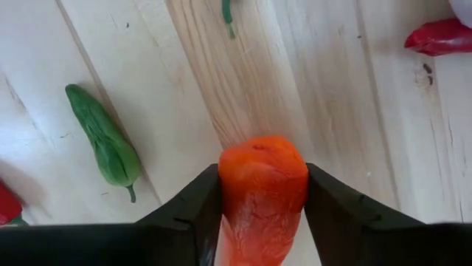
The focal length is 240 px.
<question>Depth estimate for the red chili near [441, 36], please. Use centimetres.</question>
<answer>9.3 centimetres</answer>
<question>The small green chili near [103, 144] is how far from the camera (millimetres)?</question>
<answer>114 millimetres</answer>
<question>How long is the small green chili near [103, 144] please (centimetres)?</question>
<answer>6.3 centimetres</answer>
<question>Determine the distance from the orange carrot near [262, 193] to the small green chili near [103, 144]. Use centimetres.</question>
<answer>8.0 centimetres</answer>
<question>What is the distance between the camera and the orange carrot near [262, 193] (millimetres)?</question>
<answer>87 millimetres</answer>
